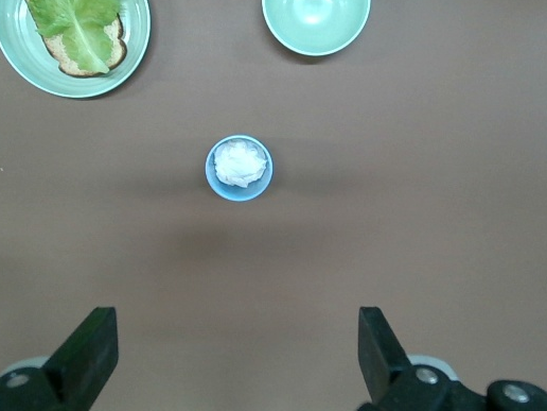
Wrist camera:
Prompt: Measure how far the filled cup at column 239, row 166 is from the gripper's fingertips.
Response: The filled cup at column 239, row 166 is 0.361 m away.

